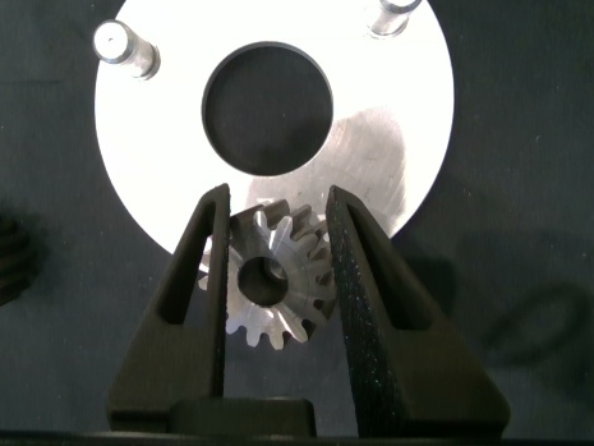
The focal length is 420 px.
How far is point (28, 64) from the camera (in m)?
0.172
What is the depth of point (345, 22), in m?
0.150
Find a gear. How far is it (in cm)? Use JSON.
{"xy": [281, 277], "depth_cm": 12.4}
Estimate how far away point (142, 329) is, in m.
0.074
